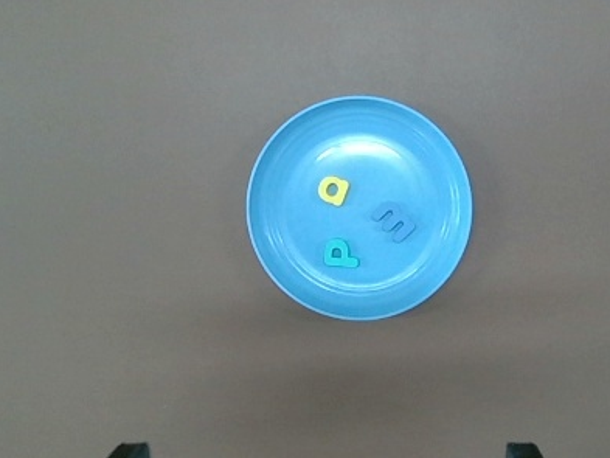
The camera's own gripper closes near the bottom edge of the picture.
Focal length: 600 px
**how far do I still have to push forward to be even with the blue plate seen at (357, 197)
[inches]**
roughly 15.4 inches

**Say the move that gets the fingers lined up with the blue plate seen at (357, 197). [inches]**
right: 0.0 inches, up: 2.2 inches

